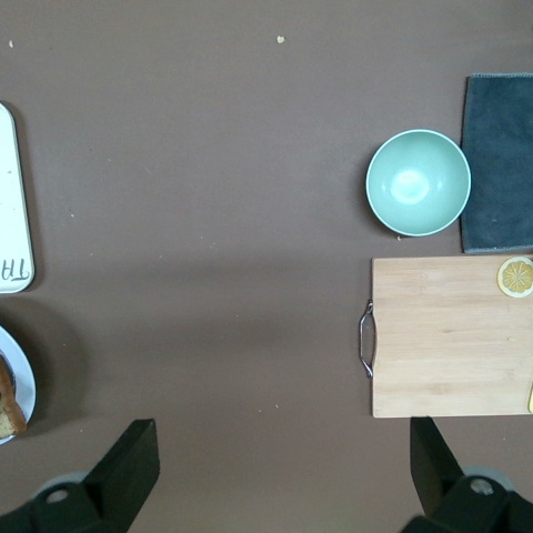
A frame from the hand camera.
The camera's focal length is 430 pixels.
The wider of the lemon slice and the mint-green bowl near (418, 183) in real life is the mint-green bowl.
Measured along the camera's axes, the move that sends the rectangular wooden cutting board near (458, 343) to where the lemon slice near (519, 274) is comes to 3 inches right, 4 inches up and 1 inch back.
To place the lemon slice at the mint-green bowl near (418, 183), the robot would have to move it horizontally to the left in the image.
Toward the lemon slice, the mint-green bowl near (418, 183) must move in the image in this vertical direction: down.
